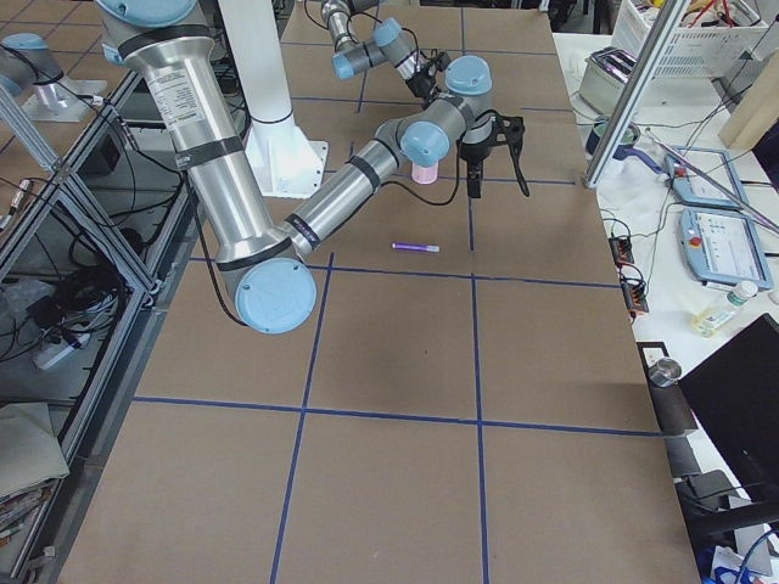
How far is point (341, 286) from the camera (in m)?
1.222
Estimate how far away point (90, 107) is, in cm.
170.9
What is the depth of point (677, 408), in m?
1.060
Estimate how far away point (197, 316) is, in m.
1.164
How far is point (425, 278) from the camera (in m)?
1.234
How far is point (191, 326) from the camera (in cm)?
114.7
